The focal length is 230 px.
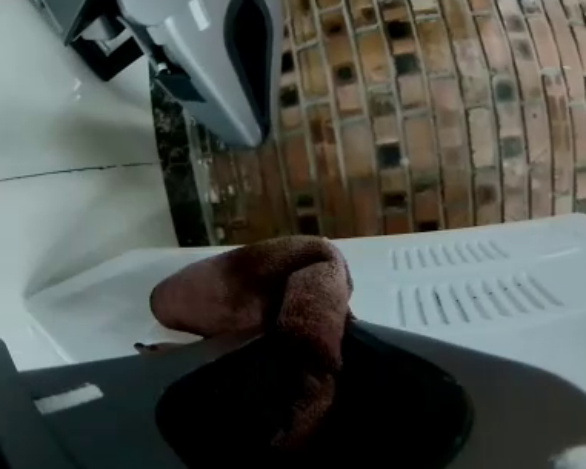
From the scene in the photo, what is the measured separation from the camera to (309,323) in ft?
0.298

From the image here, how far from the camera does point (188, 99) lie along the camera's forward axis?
0.098m

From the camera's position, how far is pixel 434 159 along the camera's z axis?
1.210ft

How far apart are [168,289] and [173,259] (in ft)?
0.908

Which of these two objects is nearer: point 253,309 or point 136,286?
point 253,309

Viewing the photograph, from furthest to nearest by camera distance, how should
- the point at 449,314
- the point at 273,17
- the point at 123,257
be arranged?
1. the point at 123,257
2. the point at 449,314
3. the point at 273,17

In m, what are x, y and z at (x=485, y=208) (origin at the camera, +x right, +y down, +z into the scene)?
(0.367, -0.042, 0.359)

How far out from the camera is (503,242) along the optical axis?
19.6cm

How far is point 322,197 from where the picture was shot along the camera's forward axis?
47.0cm

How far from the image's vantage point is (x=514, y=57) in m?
0.243

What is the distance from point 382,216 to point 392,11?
0.411m

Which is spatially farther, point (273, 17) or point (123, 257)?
point (123, 257)

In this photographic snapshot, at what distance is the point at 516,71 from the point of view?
25.2 centimetres

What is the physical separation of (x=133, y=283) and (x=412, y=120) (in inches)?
20.87

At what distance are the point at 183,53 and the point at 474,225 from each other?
0.504 metres

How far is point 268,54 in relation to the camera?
112mm

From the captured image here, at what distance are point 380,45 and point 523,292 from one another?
45.3 centimetres

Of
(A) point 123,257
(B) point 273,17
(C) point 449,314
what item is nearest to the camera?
(B) point 273,17

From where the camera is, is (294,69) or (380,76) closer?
(380,76)

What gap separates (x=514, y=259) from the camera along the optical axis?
164mm

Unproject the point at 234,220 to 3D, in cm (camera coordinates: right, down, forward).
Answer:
(-14.3, -3.2, 56.6)

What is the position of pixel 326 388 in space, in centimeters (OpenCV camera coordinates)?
(1.1, 5.7, 7.9)

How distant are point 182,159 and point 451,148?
608 millimetres
